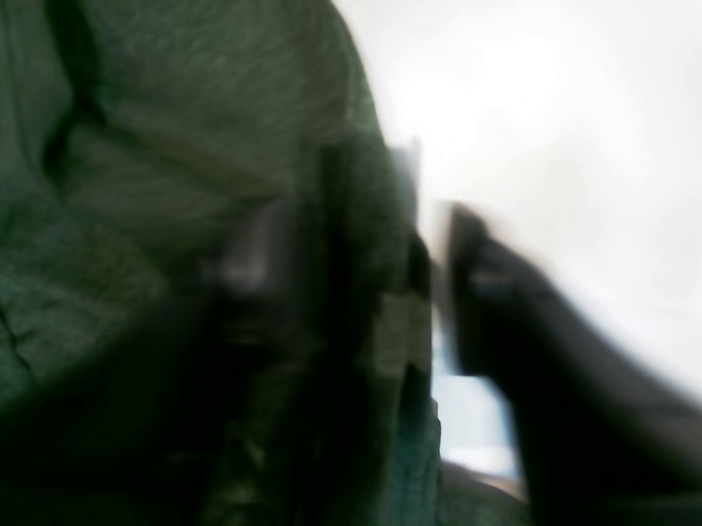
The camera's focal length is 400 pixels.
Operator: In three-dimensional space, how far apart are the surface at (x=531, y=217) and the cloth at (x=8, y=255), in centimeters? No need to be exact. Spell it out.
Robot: sixteen centimetres
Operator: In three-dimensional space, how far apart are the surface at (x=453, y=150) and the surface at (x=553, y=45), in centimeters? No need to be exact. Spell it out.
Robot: three centimetres
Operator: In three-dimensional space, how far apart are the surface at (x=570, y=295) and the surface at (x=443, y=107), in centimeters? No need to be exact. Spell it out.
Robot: six centimetres
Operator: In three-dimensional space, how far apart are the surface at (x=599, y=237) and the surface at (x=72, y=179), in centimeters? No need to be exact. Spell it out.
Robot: fifteen centimetres
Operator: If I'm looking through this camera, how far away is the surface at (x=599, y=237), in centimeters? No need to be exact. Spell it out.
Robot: eleven centimetres
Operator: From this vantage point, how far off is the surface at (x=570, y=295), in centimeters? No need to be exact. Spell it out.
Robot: eleven centimetres
